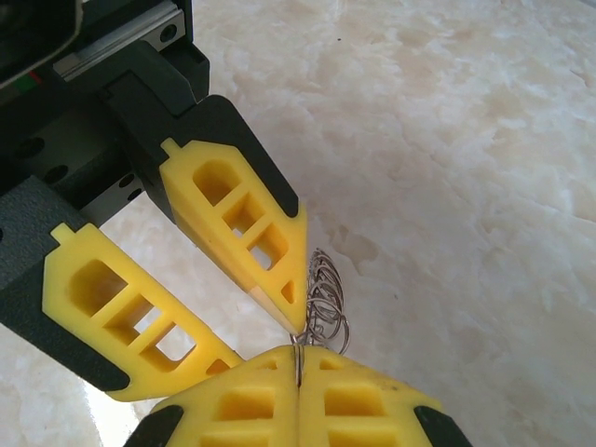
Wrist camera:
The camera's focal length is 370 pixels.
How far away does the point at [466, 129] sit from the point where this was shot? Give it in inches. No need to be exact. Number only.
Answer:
14
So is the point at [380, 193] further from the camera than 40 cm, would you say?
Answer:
No.
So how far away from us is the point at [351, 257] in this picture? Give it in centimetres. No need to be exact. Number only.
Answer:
29
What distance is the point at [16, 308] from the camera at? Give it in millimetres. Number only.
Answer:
77
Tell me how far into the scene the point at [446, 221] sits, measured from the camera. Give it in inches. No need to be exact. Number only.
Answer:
12
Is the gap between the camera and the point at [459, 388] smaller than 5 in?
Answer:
No.
